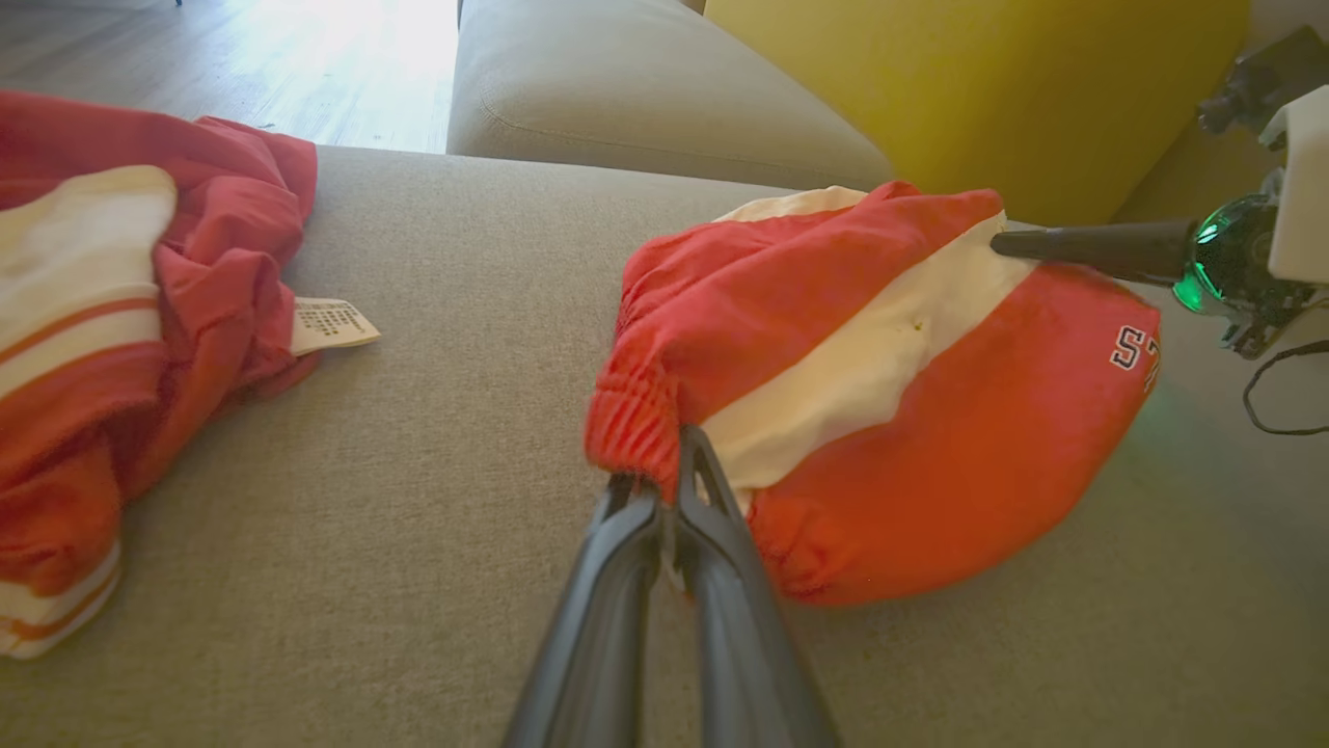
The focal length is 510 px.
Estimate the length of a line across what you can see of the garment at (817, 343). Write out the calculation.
Real size ≈ 16.6 cm
Opposite edges: (662, 237), (1065, 512)
Size in the image = sqrt((1065 - 662)^2 + (512 - 237)^2) = 488 px
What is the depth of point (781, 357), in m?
0.140
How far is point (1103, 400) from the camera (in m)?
0.180
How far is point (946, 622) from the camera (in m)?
0.160
